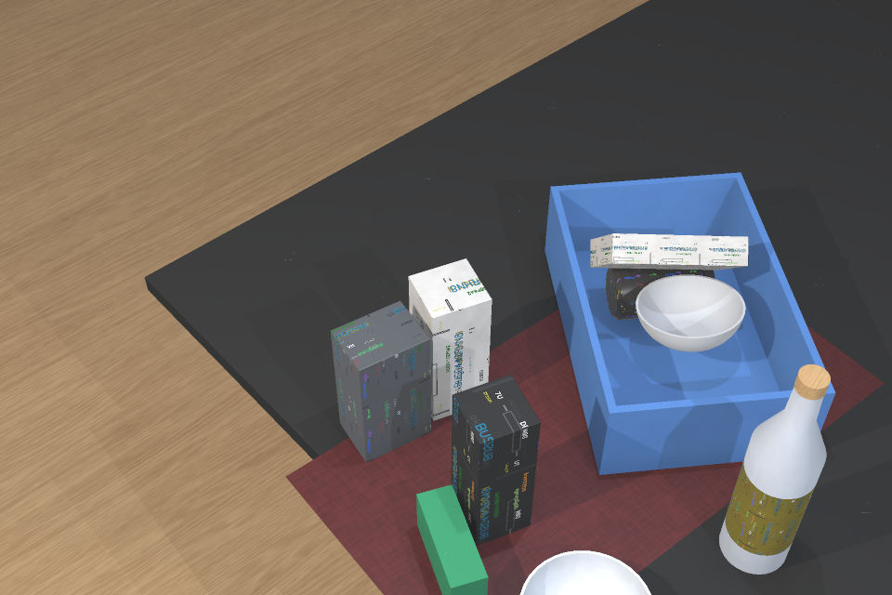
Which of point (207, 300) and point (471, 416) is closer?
point (471, 416)

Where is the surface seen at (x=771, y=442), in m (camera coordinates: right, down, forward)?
(0.324, 0.145, 1.174)

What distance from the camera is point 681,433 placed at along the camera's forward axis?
135.7 centimetres

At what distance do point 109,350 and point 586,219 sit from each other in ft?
3.927

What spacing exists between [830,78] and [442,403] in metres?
0.941

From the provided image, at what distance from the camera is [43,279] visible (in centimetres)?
253.3

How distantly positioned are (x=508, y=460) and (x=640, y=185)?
505 millimetres

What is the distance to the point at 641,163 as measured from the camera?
5.861 feet

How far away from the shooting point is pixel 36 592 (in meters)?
2.025

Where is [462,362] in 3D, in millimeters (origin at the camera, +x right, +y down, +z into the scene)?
(19, 76, 1393)

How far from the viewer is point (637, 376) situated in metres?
1.498

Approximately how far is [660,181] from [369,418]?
526 millimetres

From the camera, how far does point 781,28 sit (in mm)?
2029

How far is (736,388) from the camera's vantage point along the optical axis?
58.53 inches

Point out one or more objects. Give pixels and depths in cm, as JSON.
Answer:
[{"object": "box", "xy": [452, 329], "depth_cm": 134.3}]

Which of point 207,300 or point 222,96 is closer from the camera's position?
point 207,300

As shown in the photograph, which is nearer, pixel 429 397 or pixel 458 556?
pixel 458 556

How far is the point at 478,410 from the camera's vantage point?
47.97 inches
